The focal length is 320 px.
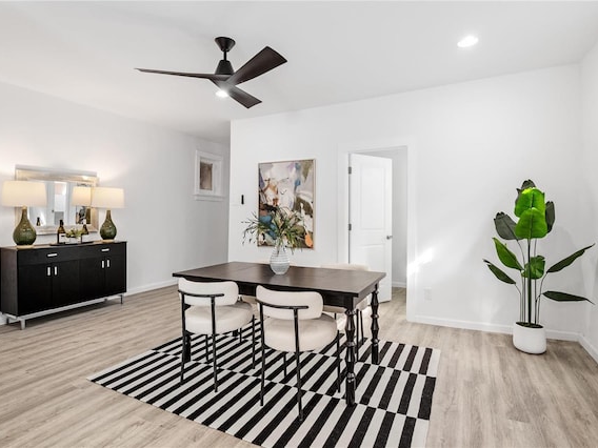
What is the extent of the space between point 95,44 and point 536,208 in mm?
4196

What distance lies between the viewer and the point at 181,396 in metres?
2.34

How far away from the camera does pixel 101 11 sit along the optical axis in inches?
98.8

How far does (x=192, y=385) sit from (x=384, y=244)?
11.1 ft

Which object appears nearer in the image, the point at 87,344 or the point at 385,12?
the point at 385,12

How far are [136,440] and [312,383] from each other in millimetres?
1192

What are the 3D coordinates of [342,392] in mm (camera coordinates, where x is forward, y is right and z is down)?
(2349, 323, 1236)

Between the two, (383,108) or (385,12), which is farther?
(383,108)

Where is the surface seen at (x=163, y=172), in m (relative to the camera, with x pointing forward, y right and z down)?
(5.96, -2.43, -0.92)

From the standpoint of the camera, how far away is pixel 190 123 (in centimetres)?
559

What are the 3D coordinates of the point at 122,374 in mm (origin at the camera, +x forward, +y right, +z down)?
(2676, -1417, 1219)

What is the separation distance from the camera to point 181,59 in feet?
10.6

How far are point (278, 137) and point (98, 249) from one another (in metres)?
2.97

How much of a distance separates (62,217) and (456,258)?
5.13 meters

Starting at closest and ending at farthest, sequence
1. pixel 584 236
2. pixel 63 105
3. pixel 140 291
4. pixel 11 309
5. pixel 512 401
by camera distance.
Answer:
pixel 512 401 → pixel 584 236 → pixel 11 309 → pixel 63 105 → pixel 140 291

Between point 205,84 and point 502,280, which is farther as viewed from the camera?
point 205,84

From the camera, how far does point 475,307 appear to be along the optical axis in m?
3.57

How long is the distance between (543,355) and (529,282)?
0.67m

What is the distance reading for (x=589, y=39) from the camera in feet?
8.88

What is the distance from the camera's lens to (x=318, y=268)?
10.6 ft

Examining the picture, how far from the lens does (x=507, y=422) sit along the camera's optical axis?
196cm

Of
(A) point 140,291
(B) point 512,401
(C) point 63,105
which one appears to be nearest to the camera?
(B) point 512,401

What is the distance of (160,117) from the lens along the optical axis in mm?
5250
